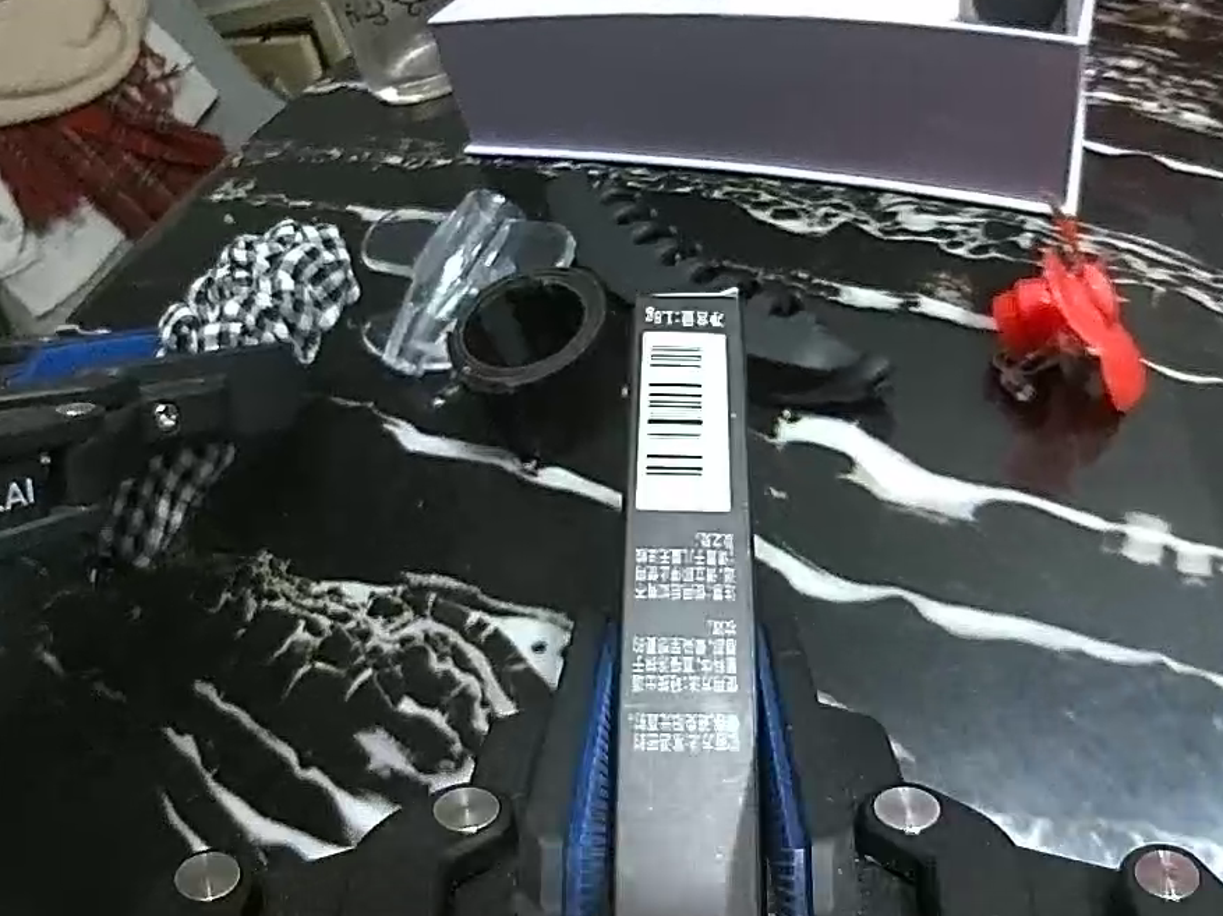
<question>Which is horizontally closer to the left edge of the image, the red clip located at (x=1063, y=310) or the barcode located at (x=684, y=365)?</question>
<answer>The barcode.</answer>
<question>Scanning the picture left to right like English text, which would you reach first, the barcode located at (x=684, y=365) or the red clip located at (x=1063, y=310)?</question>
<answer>The barcode.</answer>
